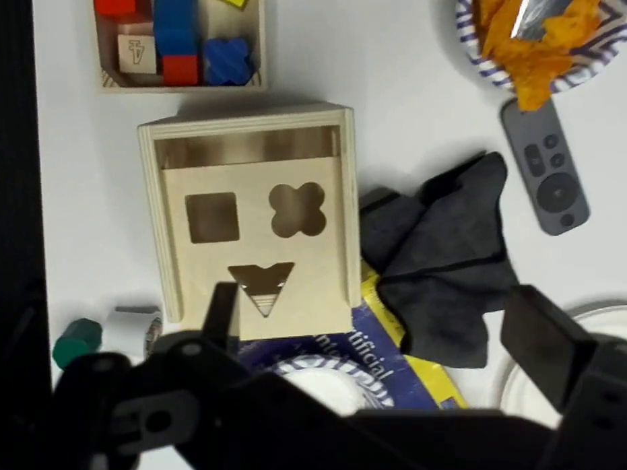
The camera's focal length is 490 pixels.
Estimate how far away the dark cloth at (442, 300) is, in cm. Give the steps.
True span ≈ 17.4 cm
Edges: (431, 178), (449, 367)
Apparent span = √((449 - 431)² + (367 - 178)²) = 190 px
Depth = focal length × true span / apparent span = 490 × 17.4 / 190 = 44.9 cm
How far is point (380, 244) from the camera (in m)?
0.443
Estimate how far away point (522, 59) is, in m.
0.405
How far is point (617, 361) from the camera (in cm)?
11.1
